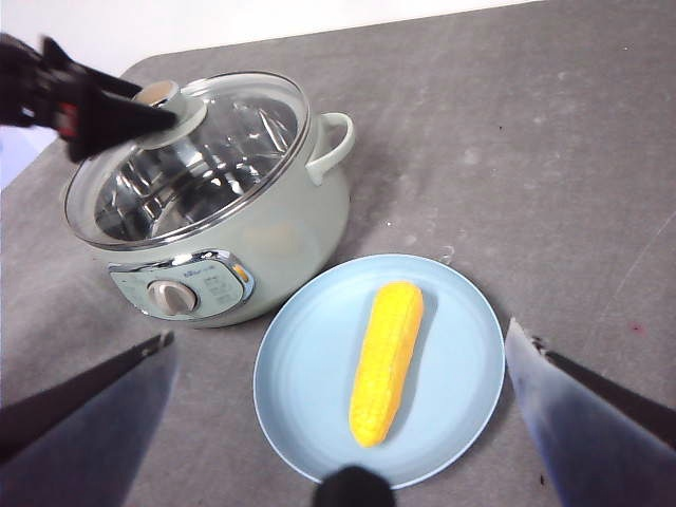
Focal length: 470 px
[request] Sweeping the gripper from the image's left edge toward its right edge, which object does it meet first, the lid or the corn?
[reply] the lid
[request] Which side edge of the image is the lid close to, left or right?
[reply] left
